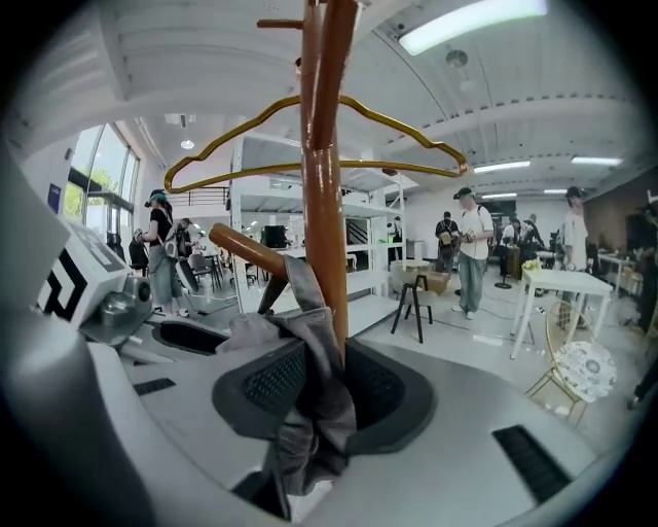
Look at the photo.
<question>Give the pixel coordinates of any pole.</question>
<answer>column 324, row 206</answer>
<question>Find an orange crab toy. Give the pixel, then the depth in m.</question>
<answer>can't see any orange crab toy</answer>
<question>Please report the distance between the lens and the point at column 311, row 256.</question>
<answer>0.13 m</answer>
<question>Give me the range from the camera to the point at column 389, row 156.</question>
<answer>2.62 m</answer>
